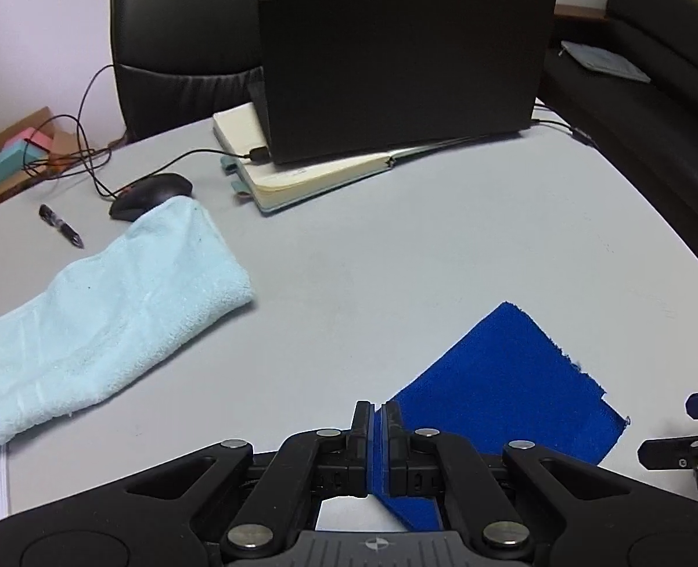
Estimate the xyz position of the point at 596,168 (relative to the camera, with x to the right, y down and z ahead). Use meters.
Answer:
(0.290, -0.140, 0.445)

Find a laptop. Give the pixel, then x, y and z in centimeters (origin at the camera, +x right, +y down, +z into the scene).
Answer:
[403, 51], at (4.8, -21.6, 36.3)

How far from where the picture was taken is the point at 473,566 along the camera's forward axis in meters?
0.050

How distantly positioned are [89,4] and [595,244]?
165.6 centimetres

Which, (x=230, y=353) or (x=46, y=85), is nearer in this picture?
(x=230, y=353)

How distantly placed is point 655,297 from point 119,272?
1.650ft

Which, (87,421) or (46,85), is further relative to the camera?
(46,85)

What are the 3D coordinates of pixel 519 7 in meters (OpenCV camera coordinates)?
(0.163, -0.278, 0.346)

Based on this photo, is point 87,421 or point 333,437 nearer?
point 333,437

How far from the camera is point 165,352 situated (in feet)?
1.069

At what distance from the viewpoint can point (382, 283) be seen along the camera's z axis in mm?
364

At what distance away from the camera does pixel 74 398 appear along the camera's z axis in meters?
0.299

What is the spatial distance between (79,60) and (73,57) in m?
0.031

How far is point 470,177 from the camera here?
440mm

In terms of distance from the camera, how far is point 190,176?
48.0 cm

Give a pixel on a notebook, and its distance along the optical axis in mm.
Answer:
[310, 179], 420 mm

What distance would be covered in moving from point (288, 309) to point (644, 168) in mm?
1544

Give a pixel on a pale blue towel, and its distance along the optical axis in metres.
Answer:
(101, 319), 0.343 metres

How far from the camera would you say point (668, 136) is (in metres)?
1.166

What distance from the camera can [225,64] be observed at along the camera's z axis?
2.499 ft
